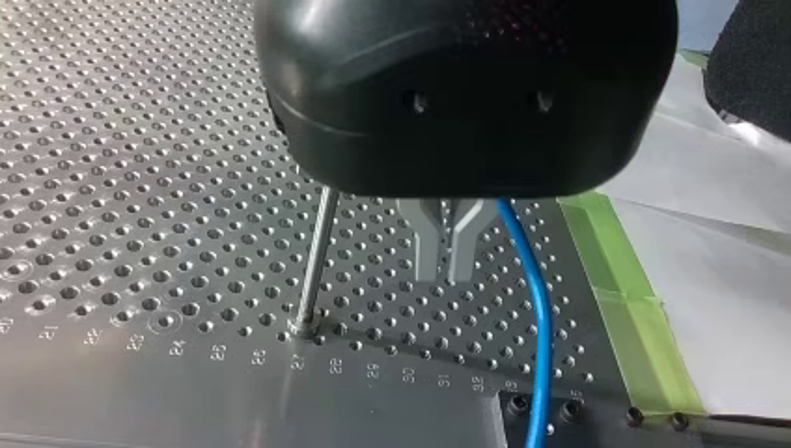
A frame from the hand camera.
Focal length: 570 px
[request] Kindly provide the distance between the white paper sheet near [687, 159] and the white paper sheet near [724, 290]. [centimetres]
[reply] 22.6
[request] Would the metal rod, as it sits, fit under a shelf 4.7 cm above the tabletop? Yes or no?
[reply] No.
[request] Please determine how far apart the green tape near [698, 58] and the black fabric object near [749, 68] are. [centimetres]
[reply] 14.7
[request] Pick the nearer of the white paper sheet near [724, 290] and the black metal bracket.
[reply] black metal bracket
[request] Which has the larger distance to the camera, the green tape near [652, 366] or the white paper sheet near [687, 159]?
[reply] white paper sheet
